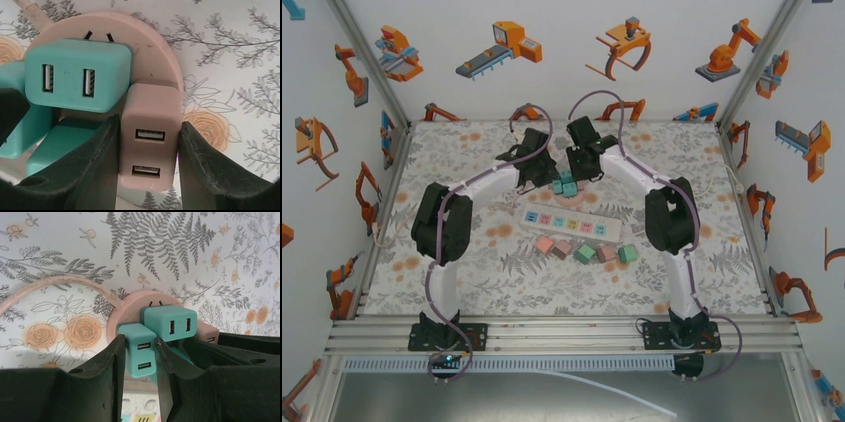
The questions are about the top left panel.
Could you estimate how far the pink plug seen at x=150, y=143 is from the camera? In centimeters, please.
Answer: approximately 13.1 cm
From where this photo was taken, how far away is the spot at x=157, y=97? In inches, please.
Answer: approximately 5.5 in
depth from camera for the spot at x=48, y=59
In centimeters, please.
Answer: approximately 13.0 cm
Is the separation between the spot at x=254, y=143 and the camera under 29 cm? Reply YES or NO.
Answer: YES
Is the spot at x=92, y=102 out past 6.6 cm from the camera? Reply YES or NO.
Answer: YES
